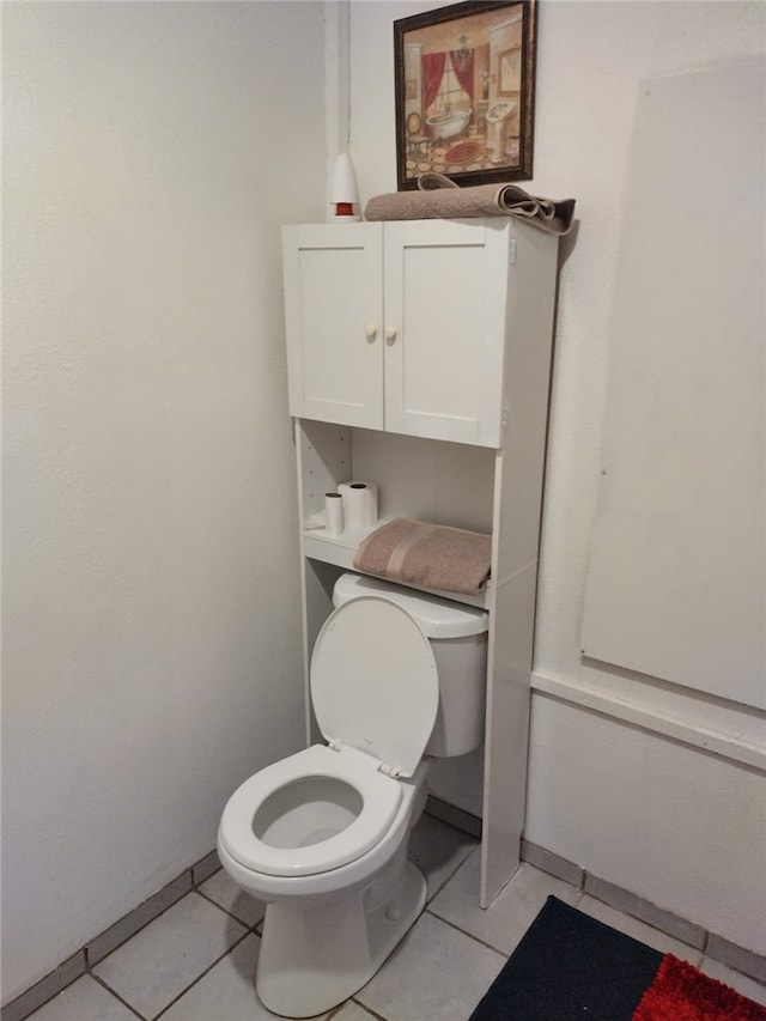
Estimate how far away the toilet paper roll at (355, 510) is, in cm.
180.1
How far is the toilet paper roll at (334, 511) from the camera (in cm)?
177.3
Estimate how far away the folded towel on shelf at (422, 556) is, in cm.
157.8
